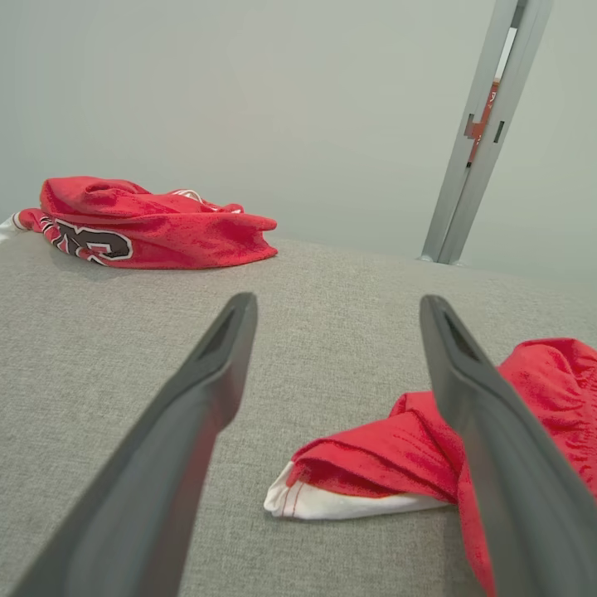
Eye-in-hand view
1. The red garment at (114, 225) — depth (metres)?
0.328
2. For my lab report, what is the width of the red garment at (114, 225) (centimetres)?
6.5
